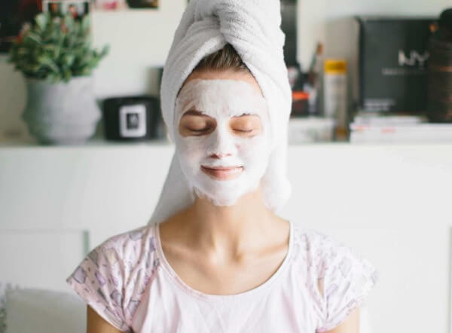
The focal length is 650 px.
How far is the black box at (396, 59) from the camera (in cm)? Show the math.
Edge pixels: (394, 17), (394, 113)
Actual span: about 25.7 cm
Span in the image = 113 - 17 = 96 px
Depth = focal length * actual span / span in the image = 650 * 25.7 / 96 = 174.0 cm
